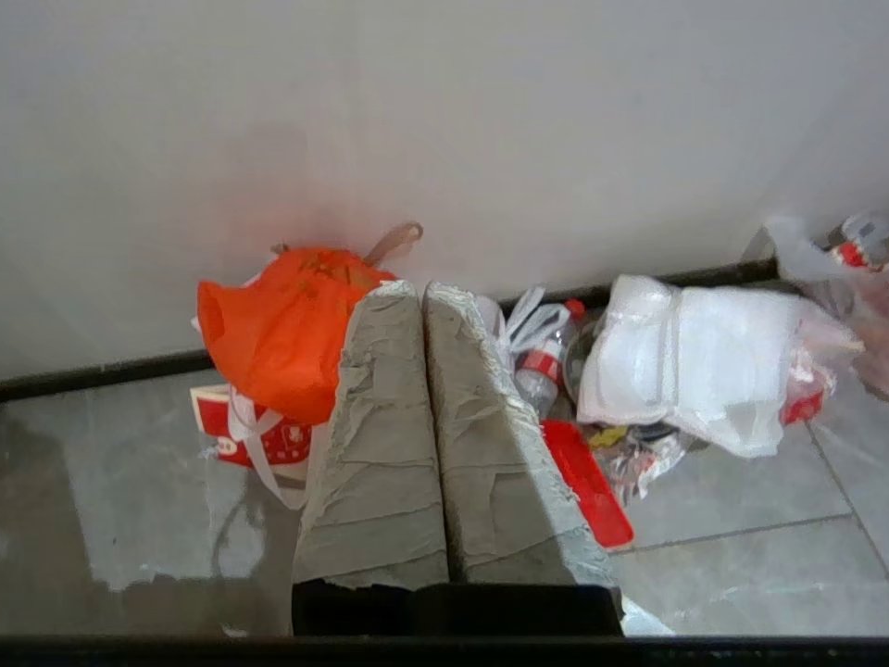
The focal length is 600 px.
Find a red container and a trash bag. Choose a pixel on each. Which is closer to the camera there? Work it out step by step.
Red container: at (576, 464), depth ≈ 77.4 cm
Trash bag: at (272, 320), depth ≈ 59.9 cm
Comparison: 59.9 < 77.4
Closer to the camera: trash bag
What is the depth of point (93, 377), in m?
0.91
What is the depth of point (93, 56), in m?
0.48
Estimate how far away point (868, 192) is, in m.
0.79
